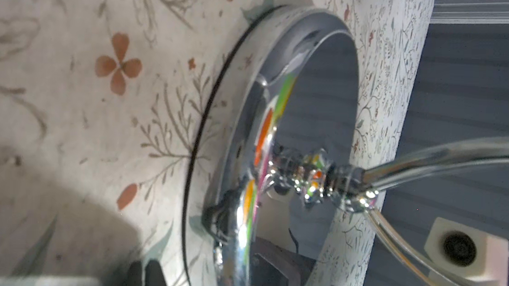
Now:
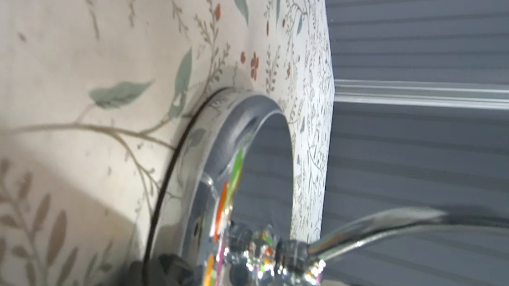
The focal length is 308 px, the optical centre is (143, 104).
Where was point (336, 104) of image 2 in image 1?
[433, 25]
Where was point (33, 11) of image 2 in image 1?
out of view
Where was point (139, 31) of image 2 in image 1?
out of view
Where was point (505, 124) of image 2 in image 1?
out of view
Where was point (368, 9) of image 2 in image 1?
out of view
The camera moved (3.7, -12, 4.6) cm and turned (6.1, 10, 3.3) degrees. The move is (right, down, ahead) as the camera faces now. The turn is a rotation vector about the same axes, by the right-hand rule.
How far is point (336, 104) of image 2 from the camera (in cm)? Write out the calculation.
In image 1: (433, 25)
Lens distortion: small, but non-square pixels can throw off triangulation
Depth ≈ 78.3 cm
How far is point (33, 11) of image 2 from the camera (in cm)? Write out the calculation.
In image 1: out of view, so can't triangulate
Depth ≈ 6.3 cm
